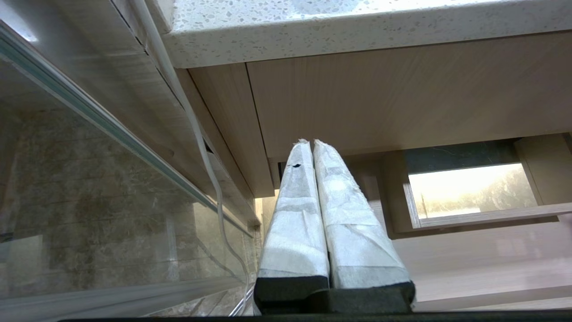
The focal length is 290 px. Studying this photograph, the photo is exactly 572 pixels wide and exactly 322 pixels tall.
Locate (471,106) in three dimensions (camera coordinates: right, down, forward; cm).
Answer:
(26.8, -8.8, 41.2)

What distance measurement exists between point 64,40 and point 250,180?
0.50m

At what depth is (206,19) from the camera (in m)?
0.22

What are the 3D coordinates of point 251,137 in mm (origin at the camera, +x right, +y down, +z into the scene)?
(-51, -45, 445)

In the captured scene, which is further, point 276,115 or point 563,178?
point 563,178

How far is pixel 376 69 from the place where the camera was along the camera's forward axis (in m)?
0.30

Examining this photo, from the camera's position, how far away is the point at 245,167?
1.859 ft

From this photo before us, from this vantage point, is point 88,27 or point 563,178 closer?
point 88,27

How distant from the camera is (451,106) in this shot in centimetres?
40.5

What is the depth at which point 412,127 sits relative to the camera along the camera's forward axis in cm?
46.8

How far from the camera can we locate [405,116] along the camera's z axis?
1.387 feet

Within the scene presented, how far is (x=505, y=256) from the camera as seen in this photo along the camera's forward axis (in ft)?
2.27

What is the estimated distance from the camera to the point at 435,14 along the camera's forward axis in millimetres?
220

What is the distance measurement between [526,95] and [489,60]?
144 mm

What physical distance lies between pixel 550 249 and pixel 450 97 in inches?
23.69

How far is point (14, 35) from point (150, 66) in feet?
0.25

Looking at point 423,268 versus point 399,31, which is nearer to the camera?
point 399,31

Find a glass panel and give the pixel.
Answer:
[90, 201]
